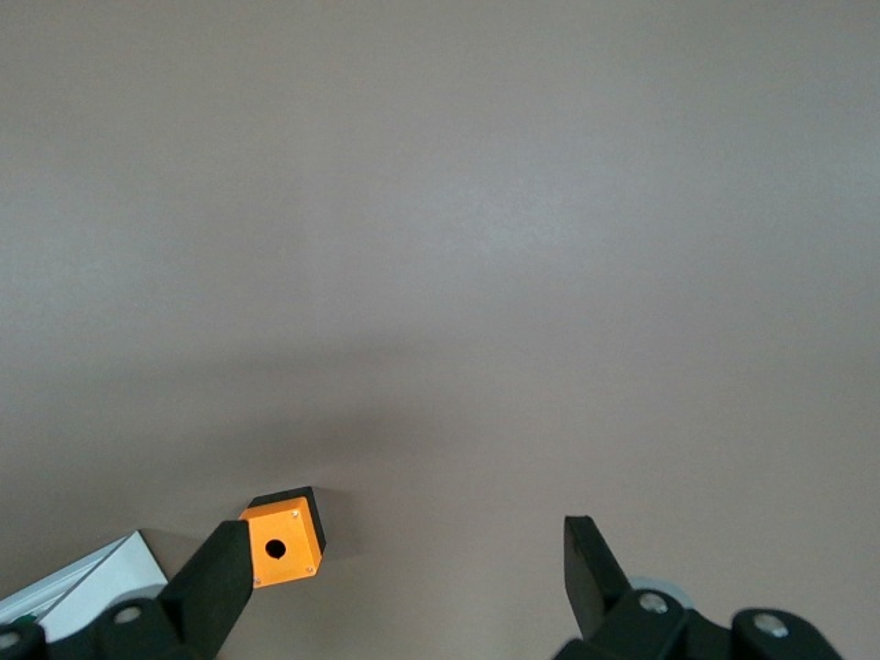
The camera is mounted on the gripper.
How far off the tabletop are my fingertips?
44.4cm.
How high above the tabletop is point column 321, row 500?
0.0cm.
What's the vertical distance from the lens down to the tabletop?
60.0cm.
